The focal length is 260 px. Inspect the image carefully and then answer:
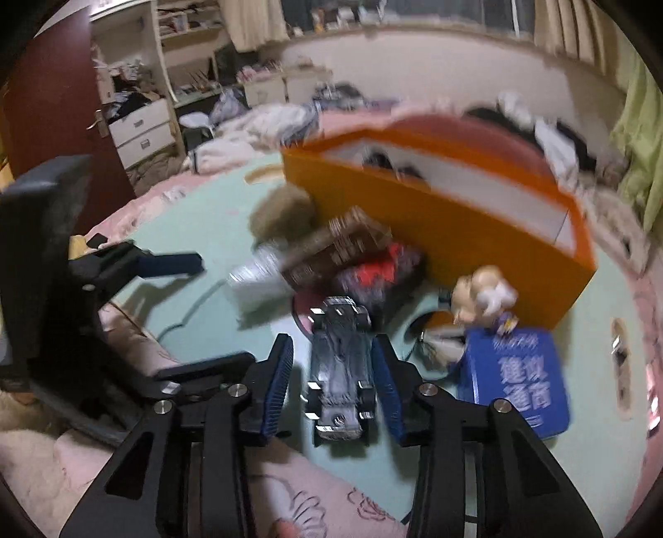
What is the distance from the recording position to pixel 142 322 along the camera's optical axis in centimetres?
15.5

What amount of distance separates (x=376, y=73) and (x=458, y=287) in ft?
5.22

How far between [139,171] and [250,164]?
171.0 cm

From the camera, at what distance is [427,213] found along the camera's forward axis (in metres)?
0.13

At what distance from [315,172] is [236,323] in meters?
0.12

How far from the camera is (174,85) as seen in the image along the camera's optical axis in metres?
1.26

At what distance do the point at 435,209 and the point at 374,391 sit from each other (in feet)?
0.32

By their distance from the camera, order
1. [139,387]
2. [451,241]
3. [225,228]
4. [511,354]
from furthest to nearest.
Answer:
1. [225,228]
2. [451,241]
3. [511,354]
4. [139,387]

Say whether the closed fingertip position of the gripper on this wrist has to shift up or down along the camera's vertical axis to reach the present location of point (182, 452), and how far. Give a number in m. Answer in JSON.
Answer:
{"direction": "down", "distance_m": 0.019}

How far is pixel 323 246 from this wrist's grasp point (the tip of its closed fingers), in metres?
0.05

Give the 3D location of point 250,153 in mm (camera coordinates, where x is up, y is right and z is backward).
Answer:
(464, -300, -841)

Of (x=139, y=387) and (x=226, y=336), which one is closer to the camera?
(x=139, y=387)

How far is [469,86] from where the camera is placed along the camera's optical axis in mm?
871

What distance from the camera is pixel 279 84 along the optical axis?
1.14 metres

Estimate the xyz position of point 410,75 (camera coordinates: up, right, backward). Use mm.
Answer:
(1119, 442, -1032)

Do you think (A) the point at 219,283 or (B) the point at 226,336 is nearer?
(B) the point at 226,336

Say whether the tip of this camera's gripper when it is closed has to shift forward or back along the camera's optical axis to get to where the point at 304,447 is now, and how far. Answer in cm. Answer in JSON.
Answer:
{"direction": "back", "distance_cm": 2.9}

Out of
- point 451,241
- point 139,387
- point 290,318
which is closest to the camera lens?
point 139,387

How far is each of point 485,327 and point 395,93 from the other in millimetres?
1549

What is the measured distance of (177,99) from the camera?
1.27 m

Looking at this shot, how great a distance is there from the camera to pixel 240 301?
14.8 cm

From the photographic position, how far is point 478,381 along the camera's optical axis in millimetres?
95

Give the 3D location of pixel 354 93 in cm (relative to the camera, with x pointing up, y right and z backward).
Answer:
(112.3, 14.3, -125.6)

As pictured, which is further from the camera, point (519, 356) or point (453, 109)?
point (453, 109)

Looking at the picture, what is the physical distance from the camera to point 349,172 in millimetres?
155

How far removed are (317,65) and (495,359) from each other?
1.86 m

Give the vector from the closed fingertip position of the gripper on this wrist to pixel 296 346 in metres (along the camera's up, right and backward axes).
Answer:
(-0.003, -0.020, -0.011)
